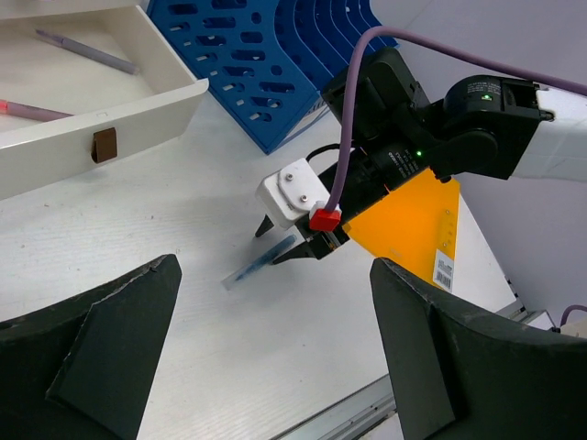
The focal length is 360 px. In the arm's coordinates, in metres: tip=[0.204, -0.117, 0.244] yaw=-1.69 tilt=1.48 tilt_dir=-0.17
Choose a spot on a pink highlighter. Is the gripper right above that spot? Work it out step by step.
Pink highlighter: pixel (16, 109)
Spot straight below the gripper: (138, 364)
Gap right in the image ≈ -0.167 m
Gap up in the image ≈ 0.212 m
Image right, in the arm's axes = (cos(yaw), sin(yaw)) = (cos(-1.69), sin(-1.69)) = (-0.119, -0.993)
Image up, in the arm's axes = (-sin(yaw), cos(yaw)) = (0.993, -0.119)
Move = gap right × image right + gap up × image up = -0.167 × (-0.119, -0.993) + 0.212 × (0.993, -0.119) = (0.230, 0.141) m
Target = tip + move = (0.204, -0.117) + (0.230, 0.141) = (0.434, 0.024) m
Distance to move = √(0.230² + 0.141²) = 0.270 m
Lined up (within 0.02 m)? 0.270 ≥ 0.02, so no
